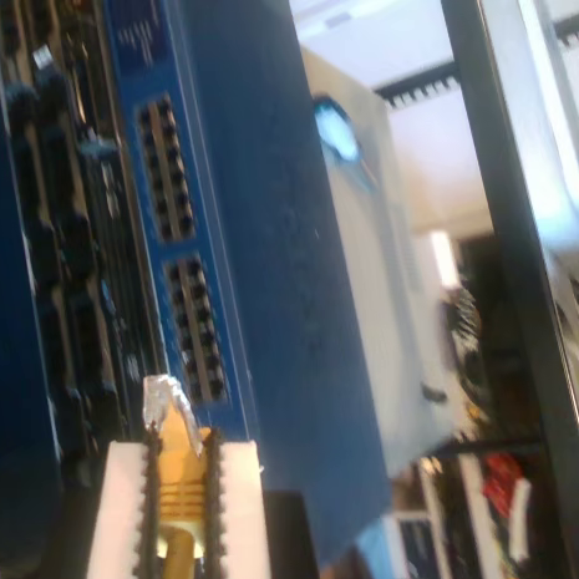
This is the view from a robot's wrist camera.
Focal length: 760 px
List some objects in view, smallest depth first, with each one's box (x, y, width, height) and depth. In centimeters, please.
- blue network switch: [105, 0, 285, 560], 46.1 cm
- red object: [483, 454, 40, 65], 249.9 cm

